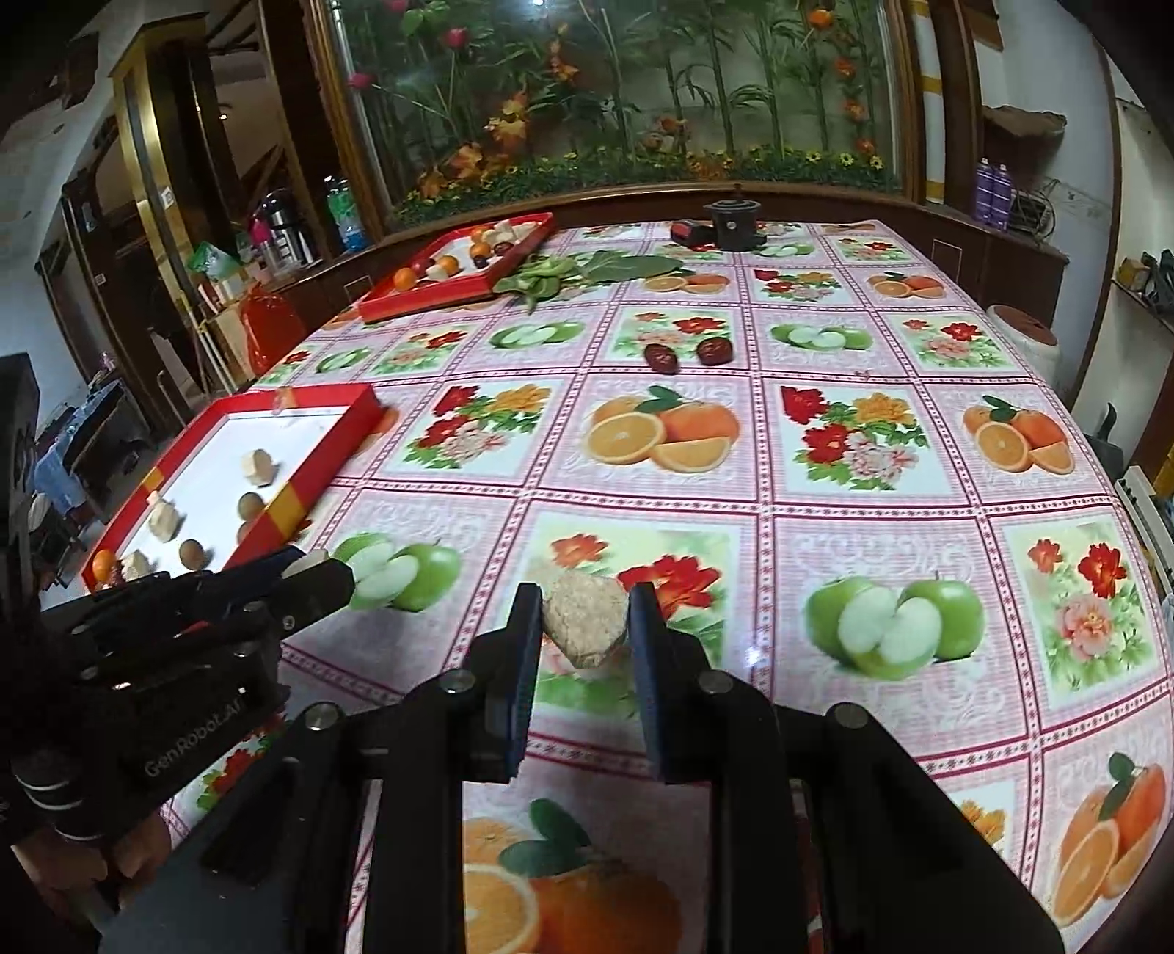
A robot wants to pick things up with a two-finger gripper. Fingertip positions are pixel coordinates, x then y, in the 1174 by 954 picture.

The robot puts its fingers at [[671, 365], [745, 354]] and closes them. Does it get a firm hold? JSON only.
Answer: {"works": false, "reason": "blocked"}

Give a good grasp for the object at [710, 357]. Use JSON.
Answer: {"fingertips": [[695, 339], [735, 380]]}

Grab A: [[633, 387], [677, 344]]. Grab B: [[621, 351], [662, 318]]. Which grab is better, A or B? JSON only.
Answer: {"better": "A", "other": "misses"}

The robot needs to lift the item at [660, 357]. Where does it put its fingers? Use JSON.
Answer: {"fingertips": [[627, 354], [697, 376]]}

